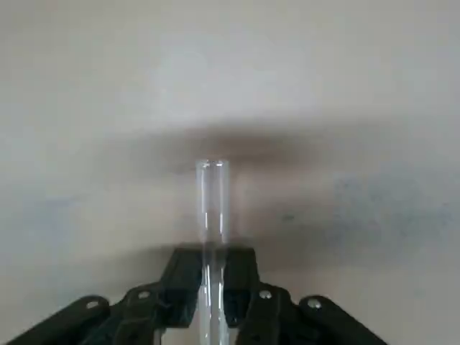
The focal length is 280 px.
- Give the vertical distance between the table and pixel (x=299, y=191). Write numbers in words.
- zero centimetres
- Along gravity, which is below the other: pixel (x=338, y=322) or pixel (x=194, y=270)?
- pixel (x=194, y=270)
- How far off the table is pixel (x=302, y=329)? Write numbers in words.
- eight centimetres
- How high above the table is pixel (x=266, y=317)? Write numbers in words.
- nine centimetres
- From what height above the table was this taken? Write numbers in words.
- sixteen centimetres
